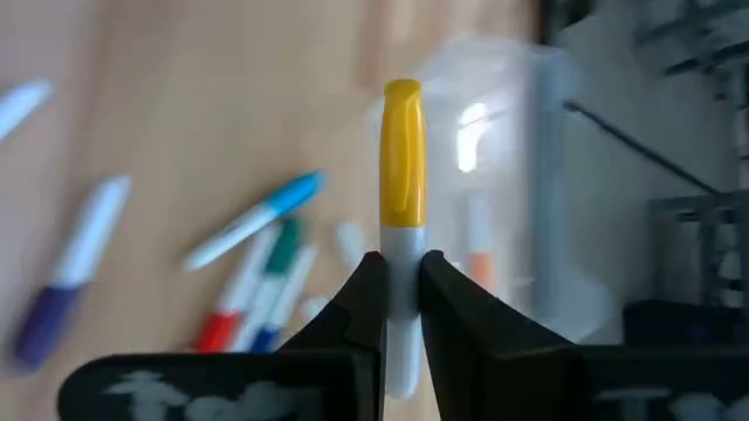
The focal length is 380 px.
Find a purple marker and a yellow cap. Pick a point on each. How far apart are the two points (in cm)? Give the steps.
Purple marker: at (55, 302), depth ≈ 15.7 cm
Yellow cap: at (402, 136), depth ≈ 9.8 cm
Gap in the image plane ≈ 15.1 cm
Depth gap = 15.7 - 9.8 = 5.9 cm
Distance = √(gap in the image plane² + depth gap²) = √(15.1² + 5.9²) = 16.2 cm
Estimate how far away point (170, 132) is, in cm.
19.6
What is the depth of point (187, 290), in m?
0.20
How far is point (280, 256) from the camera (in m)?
0.21
